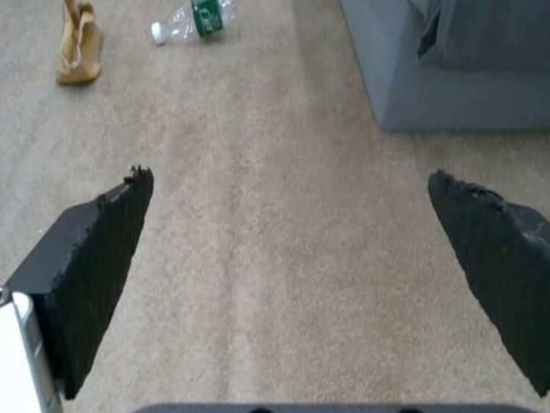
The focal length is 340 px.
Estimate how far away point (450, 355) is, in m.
0.38
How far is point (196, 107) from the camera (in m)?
0.62
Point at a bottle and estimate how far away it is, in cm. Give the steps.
Position in the image: (210, 12)
Edge pixels: (152, 34), (234, 4)
Span in the image = sqrt((234 - 152)^2 + (34 - 4)^2) = 87 px
True span: about 17.6 cm
Depth = focal length * true span / span in the image = 340 * 17.6 / 87 = 68.8 cm
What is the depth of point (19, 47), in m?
0.72
